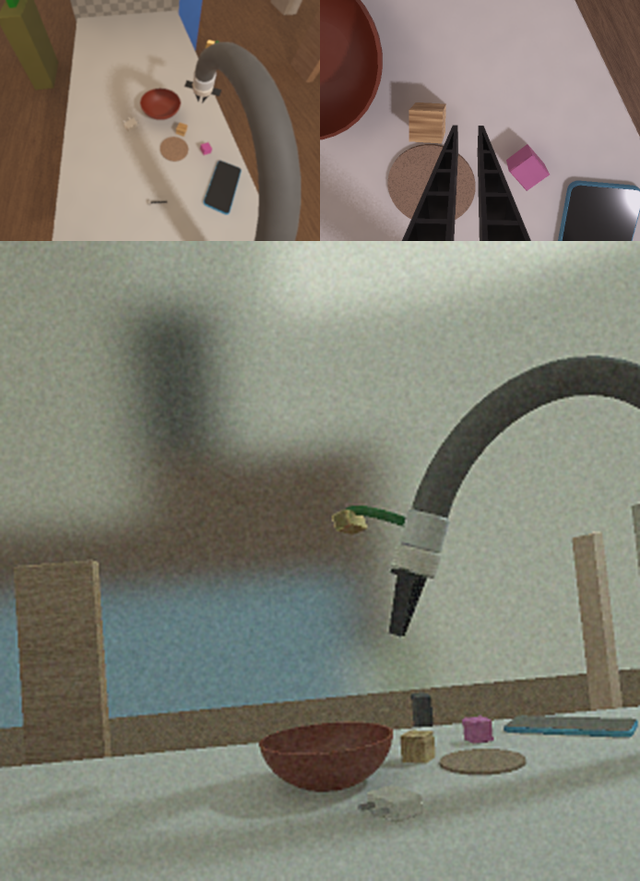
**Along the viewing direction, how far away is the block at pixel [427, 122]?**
approximately 267 millimeters

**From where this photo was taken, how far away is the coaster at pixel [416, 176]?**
approximately 312 millimeters

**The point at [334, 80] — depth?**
approximately 281 millimeters

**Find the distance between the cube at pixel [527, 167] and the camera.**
approximately 283 millimeters

